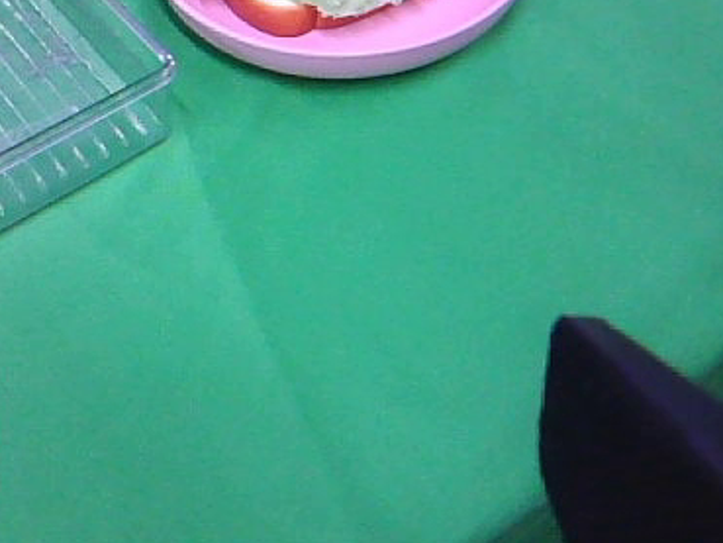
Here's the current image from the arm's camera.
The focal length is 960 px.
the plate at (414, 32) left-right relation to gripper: Right
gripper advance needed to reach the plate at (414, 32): 0.385 m
